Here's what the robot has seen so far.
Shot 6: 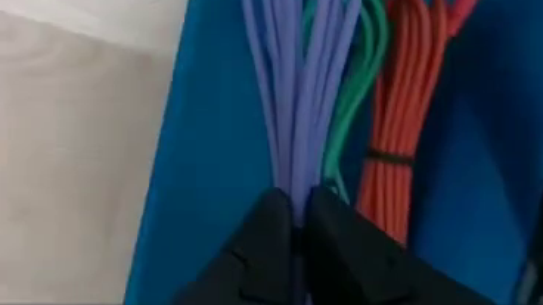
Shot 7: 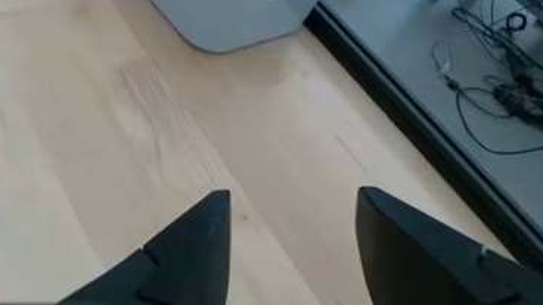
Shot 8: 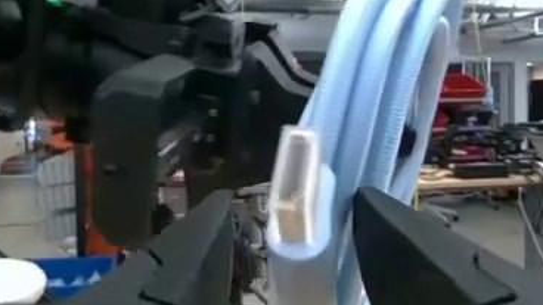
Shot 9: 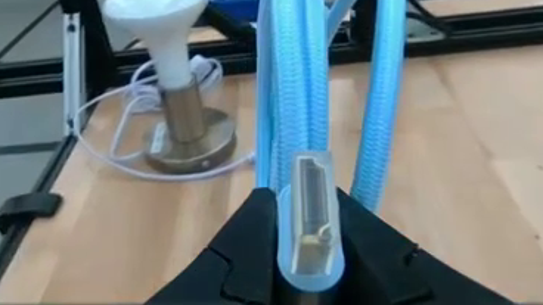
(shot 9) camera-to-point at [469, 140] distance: 46.3 cm
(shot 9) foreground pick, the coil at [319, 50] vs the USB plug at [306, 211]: the USB plug
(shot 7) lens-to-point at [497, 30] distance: 272.9 cm
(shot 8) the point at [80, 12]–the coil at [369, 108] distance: 14.1 cm
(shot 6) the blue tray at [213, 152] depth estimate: 20.4 cm
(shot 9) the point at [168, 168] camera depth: 46.6 cm
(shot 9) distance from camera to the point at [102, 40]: 59.5 cm
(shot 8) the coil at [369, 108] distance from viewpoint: 10.2 cm
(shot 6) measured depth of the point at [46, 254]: 20.2 cm
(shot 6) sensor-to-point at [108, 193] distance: 20.3 cm
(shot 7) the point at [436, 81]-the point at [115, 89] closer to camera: the point at [115, 89]
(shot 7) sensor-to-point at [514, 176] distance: 195.6 cm
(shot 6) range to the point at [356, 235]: 8.1 cm
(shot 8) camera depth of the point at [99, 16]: 18.9 cm
